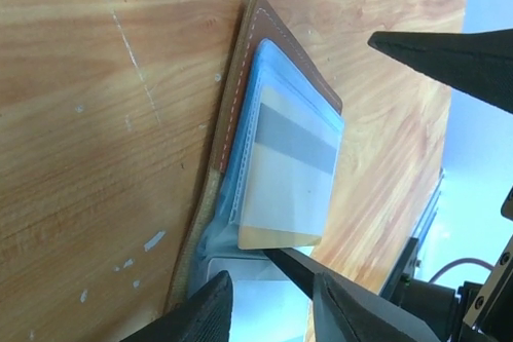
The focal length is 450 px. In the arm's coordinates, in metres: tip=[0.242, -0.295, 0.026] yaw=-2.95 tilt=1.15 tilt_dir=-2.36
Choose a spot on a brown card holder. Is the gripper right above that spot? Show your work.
Brown card holder: pixel (263, 25)
Spot straight below the gripper: (232, 268)
Offset right in the picture ≈ 0.022 m
Offset up in the picture ≈ 0.080 m
Picture right, in the arm's axes = (cos(yaw), sin(yaw)) = (cos(-2.95), sin(-2.95)) = (-0.982, -0.190)
Picture up, in the arm's axes = (-sin(yaw), cos(yaw)) = (0.190, -0.982)
Move = offset right × picture right + offset up × picture up = 0.022 × (-0.982, -0.190) + 0.080 × (0.190, -0.982) = (-0.006, -0.083) m
New position = tip + move = (0.242, -0.295) + (-0.006, -0.083) = (0.236, -0.378) m
Distance to move = √((-0.006)² + (-0.083)²) = 0.083 m
Lined up (within 0.02 m)? 0.083 ≥ 0.02, so no
